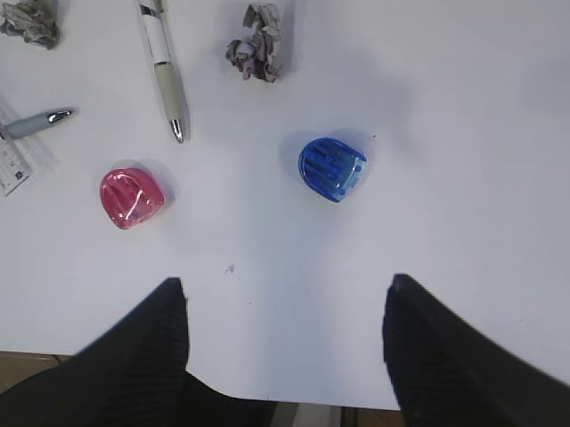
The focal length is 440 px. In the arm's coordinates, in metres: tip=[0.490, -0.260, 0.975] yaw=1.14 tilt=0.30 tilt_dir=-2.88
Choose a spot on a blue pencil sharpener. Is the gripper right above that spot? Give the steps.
Blue pencil sharpener: pixel (331, 166)
Spot straight below the gripper: (328, 186)
Offset right in the image ≈ 0.002 m
Offset up in the image ≈ 0.013 m
Image right, in the arm's axes = (cos(yaw), sin(yaw)) = (cos(1.14), sin(1.14)) = (0.418, 0.909)
Image up, in the arm's axes = (-sin(yaw), cos(yaw)) = (-0.909, 0.418)
Move = offset right · image right + offset up · image up = 0.002 · (0.418, 0.909) + 0.013 · (-0.909, 0.418) = (-0.011, 0.007) m
Target = tip + move = (0.490, -0.260) + (-0.011, 0.007) = (0.479, -0.253) m
Distance to move = √((-0.011)² + 0.007²) = 0.013 m
Lined up (within 0.02 m)? 0.013 < 0.02, so yes
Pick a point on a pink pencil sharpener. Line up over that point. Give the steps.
Pink pencil sharpener: pixel (131, 195)
Spot straight below the gripper: (328, 186)
Offset right in the image ≈ -0.136 m
Offset up in the image ≈ -0.010 m
Image right, in the arm's axes = (cos(yaw), sin(yaw)) = (cos(1.14), sin(1.14)) = (0.418, 0.909)
Image up, in the arm's axes = (-sin(yaw), cos(yaw)) = (-0.909, 0.418)
Move = offset right · image right + offset up · image up = -0.136 · (0.418, 0.909) + (-0.010) · (-0.909, 0.418) = (-0.048, -0.128) m
Target = tip + move = (0.490, -0.260) + (-0.048, -0.128) = (0.442, -0.388) m
Distance to move = √((-0.048)² + (-0.128)²) = 0.137 m
Lined up already (within 0.02 m)? 0.137 ≥ 0.02, so no
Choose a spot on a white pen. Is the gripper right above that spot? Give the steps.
White pen: pixel (171, 91)
Spot straight below the gripper: (328, 186)
Offset right in the image ≈ -0.109 m
Offset up in the image ≈ 0.061 m
Image right, in the arm's axes = (cos(yaw), sin(yaw)) = (cos(1.14), sin(1.14)) = (0.418, 0.909)
Image up, in the arm's axes = (-sin(yaw), cos(yaw)) = (-0.909, 0.418)
Move = offset right · image right + offset up · image up = -0.109 · (0.418, 0.909) + 0.061 · (-0.909, 0.418) = (-0.101, -0.074) m
Target = tip + move = (0.490, -0.260) + (-0.101, -0.074) = (0.389, -0.334) m
Distance to move = √((-0.101)² + (-0.074)²) = 0.125 m
Lined up (within 0.02 m)? 0.125 ≥ 0.02, so no
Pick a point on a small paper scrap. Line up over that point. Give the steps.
Small paper scrap: pixel (252, 55)
Spot straight below the gripper: (328, 186)
Offset right in the image ≈ -0.050 m
Offset up in the image ≈ 0.082 m
Image right, in the arm's axes = (cos(yaw), sin(yaw)) = (cos(1.14), sin(1.14)) = (0.418, 0.909)
Image up, in the arm's axes = (-sin(yaw), cos(yaw)) = (-0.909, 0.418)
Move = offset right · image right + offset up · image up = -0.050 · (0.418, 0.909) + 0.082 · (-0.909, 0.418) = (-0.095, -0.011) m
Target = tip + move = (0.490, -0.260) + (-0.095, -0.011) = (0.395, -0.271) m
Distance to move = √((-0.095)² + (-0.011)²) = 0.096 m
Lined up already (within 0.02 m)? 0.096 ≥ 0.02, so no
